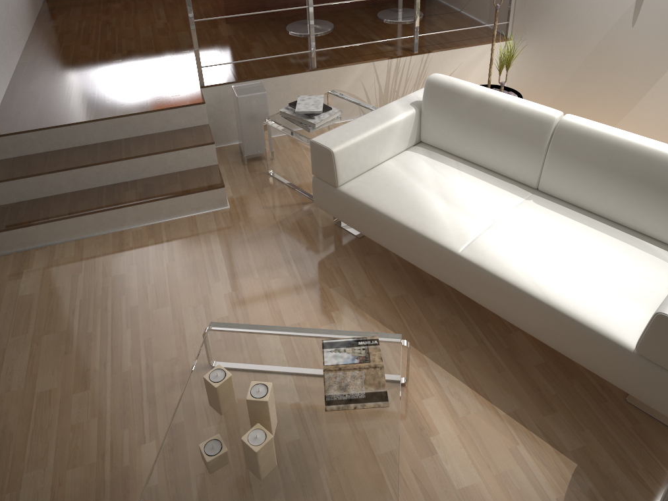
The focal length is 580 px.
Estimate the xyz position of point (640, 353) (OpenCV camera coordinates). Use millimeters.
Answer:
(977, 322, 1919)

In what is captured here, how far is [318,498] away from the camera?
175cm

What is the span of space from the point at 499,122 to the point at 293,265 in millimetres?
1207

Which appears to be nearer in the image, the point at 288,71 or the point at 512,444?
the point at 512,444

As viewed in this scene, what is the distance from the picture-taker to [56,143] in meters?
3.27

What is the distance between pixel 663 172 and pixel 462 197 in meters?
0.80

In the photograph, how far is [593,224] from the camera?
2.42 meters

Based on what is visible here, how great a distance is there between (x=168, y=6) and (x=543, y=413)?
4.67 metres

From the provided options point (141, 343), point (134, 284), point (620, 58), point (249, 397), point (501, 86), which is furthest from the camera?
point (501, 86)

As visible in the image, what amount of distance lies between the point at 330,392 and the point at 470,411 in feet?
1.95

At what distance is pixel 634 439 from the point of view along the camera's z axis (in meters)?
2.13

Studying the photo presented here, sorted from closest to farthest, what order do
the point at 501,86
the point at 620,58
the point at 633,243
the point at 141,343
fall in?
the point at 633,243 → the point at 141,343 → the point at 620,58 → the point at 501,86

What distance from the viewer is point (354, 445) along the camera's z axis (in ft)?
6.13

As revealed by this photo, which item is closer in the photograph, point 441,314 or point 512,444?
point 512,444

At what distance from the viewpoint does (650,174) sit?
2252mm

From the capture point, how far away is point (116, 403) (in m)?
2.32

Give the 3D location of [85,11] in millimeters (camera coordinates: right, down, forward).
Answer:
(-2300, -2194, 5062)

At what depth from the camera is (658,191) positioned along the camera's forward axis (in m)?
2.25

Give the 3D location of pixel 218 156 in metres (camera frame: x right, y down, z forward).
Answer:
(-0.77, -0.62, 3.77)

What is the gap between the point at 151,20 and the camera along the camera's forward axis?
15.7 ft

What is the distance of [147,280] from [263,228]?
2.13ft

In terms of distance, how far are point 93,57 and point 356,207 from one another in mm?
2630

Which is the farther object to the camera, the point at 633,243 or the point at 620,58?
the point at 620,58
